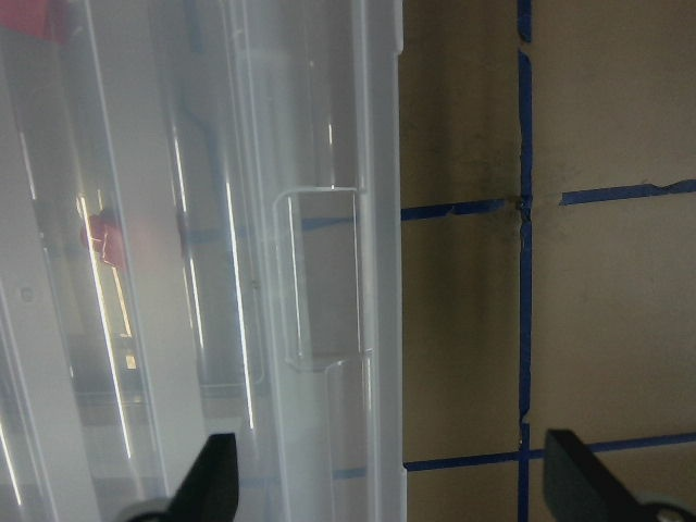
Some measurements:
Q1. What's the straight distance from the surface at [424, 240] over to the surface at [680, 117]?
A1. Estimated: 8.6 inches.

Q2. Do you think the surface at [532, 15] or the surface at [621, 287] is closer to the camera?
A2. Should be the surface at [532, 15].

Q3. Tell me the distance from the viewpoint to the surface at [424, 240].
A3. About 16.1 inches.

Q4. Is the surface at [450, 337] further away from the camera than the surface at [388, 266]? (yes/no)
A4. yes

Q5. Quick one: depth of the surface at [680, 117]?
A5. 15.3 inches, roughly.

Q6. Determine the distance from the surface at [621, 287] to the surface at [450, 337].
A6. Somewhere around 5.9 inches.

Q7. Estimate how far the surface at [550, 269] lies from the surface at [532, 15] in the physical scene.
A7. Somewhere around 7.7 inches.

